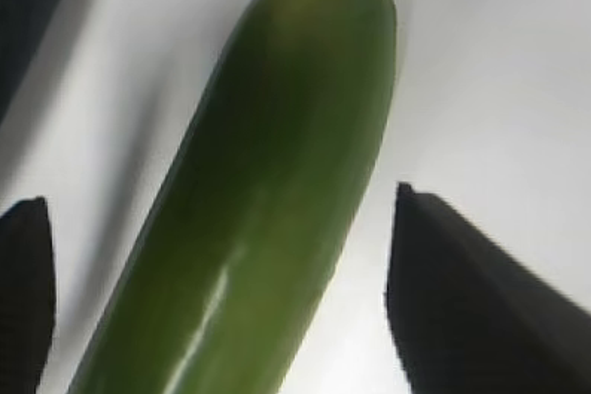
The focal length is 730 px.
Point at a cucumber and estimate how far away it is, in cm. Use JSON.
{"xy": [218, 293], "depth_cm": 16.2}
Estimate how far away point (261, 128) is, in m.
0.160
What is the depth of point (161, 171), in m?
0.212
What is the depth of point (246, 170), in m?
0.161
